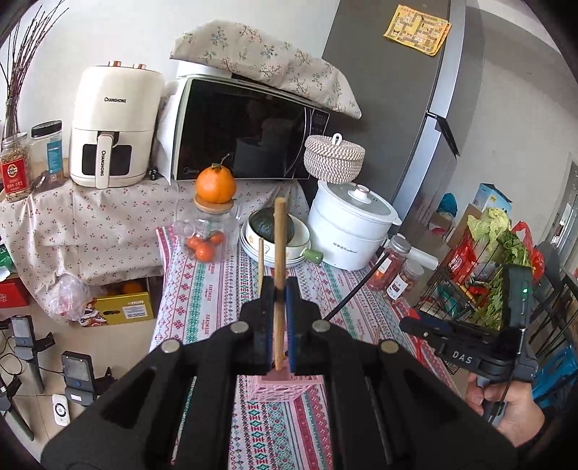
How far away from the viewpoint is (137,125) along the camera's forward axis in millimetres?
392

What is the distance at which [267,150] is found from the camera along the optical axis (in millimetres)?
592

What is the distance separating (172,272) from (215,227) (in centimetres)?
13.0

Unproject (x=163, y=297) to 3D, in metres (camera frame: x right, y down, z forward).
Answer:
(-0.215, 0.130, 0.361)

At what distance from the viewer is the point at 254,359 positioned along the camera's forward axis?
6.6cm

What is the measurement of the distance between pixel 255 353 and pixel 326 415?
0.304m

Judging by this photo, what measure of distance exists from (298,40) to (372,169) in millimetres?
634

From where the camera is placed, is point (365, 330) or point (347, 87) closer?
point (365, 330)

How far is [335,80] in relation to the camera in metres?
0.537

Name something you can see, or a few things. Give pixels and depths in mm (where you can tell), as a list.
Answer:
- wooden chopstick (279,253)
- bench (202,289): 393 mm
- pink holder (278,389): 215 mm

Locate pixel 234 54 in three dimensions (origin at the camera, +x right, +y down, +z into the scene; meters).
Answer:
(-0.091, -0.354, 0.347)

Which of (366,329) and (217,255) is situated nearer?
(366,329)

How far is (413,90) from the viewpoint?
0.544 metres

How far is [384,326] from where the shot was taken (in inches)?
16.95

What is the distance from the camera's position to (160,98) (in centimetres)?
45.1

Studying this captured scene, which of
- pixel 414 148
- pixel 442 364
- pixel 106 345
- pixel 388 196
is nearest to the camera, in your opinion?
pixel 442 364

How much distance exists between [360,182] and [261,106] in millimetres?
475

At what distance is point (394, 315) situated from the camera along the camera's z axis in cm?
46.3
